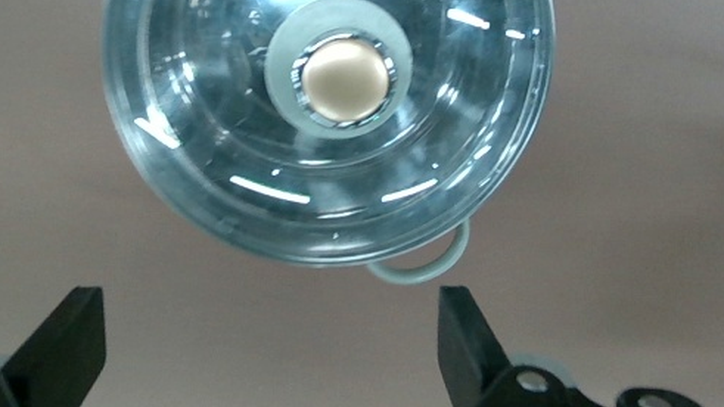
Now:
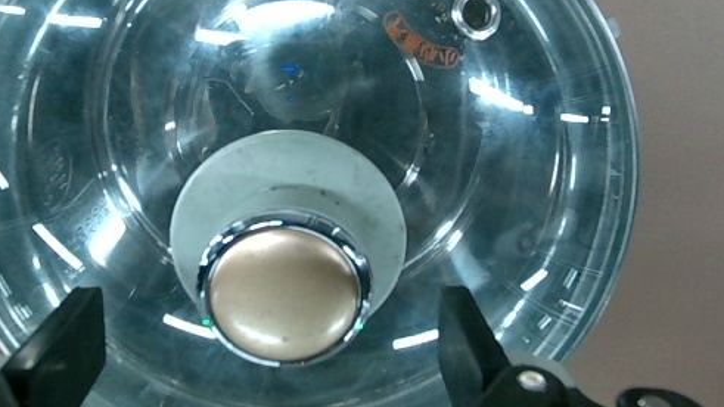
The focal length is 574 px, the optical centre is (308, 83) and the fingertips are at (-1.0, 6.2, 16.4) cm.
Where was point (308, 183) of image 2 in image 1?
[354, 25]
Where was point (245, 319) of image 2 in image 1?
[324, 95]
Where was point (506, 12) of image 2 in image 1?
out of view
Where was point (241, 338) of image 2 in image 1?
[321, 107]
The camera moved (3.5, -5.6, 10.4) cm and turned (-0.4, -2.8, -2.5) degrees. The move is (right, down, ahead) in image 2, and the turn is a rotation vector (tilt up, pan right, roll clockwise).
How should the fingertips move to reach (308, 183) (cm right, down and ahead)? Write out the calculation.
In image 1: (354, 25)
Lens distortion: small
Corrected for the turn = (354, 25) rotated by (0.4, 2.8, 2.5) degrees = (385, 23)
Disparity in y = 23 − 183 = -160 px
Pixels from centre = 23 − 83 = -60 px
Depth = (focal length × move down − pixels from centre × move ahead) / disparity = (574 × (-5.6) − (-60) × 10.4) / (-160) = (-3214.4 − (-624)) / (-160) = -2590.4 / (-160) = 16.2 cm
Right of the camera = (x − centre x) × depth / focal length = (308 − 308) × 16.2 / 574 = 0.0 cm
Down from the camera = (y − centre y) × depth / focal length = (183 − 83) × 16.2 / 574 = 2.8 cm
Offset = (right, down, depth) − fingertips = (0.0, 2.8, 16.2) − (-1.0, 6.2, 16.4) = (1.0, -3.4, -0.2) cm
Between the fingers? no
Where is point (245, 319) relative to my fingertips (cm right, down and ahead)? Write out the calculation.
In image 1: (324, 95)
Lens distortion: small
Corrected for the turn = (324, 95) rotated by (0.4, 2.8, 2.5) degrees = (352, 92)
Disparity in y = 92 − 319 = -227 px
Pixels from centre = 92 − 83 = 9 px
Depth = (focal length × move down − pixels from centre × move ahead) / disparity = (574 × (-5.6) − 9 × 10.4) / (-227) = (-3214.4 − 93.6) / (-227) = -3308 / (-227) = 14.6 cm
Right of the camera = (x − centre x) × depth / focal length = (245 − 308) × 14.6 / 574 = -1.6 cm
Down from the camera = (y − centre y) × depth / focal length = (319 − 83) × 14.6 / 574 = 6.0 cm
Offset = (right, down, depth) − fingertips = (-1.6, 6.0, 14.6) − (-1.0, 6.2, 16.4) = (-0.6, -0.2, -1.8) cm
Between the fingers? yes
